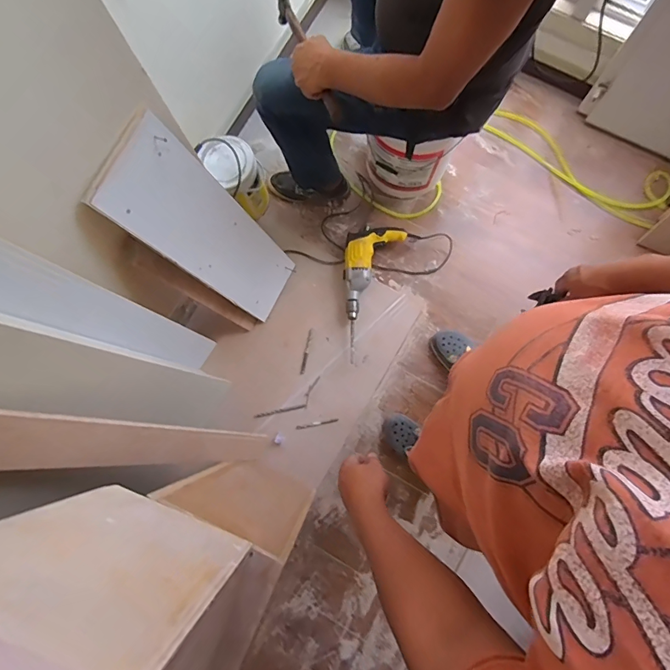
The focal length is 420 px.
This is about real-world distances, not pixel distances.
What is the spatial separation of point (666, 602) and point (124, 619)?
42.2cm

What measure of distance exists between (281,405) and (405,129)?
0.820 m

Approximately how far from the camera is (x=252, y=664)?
4.055ft

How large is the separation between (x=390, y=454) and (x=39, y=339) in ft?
3.165

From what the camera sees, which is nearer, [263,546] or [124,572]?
[124,572]

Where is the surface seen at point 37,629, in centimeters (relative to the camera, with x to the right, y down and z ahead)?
(-23.6, 23.3, 33.5)

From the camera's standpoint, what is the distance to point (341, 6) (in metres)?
1.434

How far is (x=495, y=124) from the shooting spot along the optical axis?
142.5cm

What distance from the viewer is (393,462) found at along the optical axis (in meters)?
1.263

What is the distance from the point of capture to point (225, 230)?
104.9cm

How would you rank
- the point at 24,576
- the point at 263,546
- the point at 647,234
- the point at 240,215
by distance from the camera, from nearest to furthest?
the point at 24,576 < the point at 263,546 < the point at 240,215 < the point at 647,234

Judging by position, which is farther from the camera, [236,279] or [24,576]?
[236,279]

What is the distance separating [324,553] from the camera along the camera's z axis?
1.251 meters

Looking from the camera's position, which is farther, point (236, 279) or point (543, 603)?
point (236, 279)

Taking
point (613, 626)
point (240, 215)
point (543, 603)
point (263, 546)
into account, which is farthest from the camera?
point (240, 215)

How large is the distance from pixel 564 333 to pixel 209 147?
1.140 meters

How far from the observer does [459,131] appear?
0.950 m

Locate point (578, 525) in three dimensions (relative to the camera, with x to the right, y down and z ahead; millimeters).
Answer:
(130, 102, 224)

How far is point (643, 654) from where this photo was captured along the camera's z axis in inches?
6.66

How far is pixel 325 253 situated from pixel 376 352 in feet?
1.193

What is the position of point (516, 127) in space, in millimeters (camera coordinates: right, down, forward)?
(607, -696, 1413)

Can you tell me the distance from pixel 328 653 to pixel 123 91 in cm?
147.7

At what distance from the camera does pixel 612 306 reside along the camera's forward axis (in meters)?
0.331
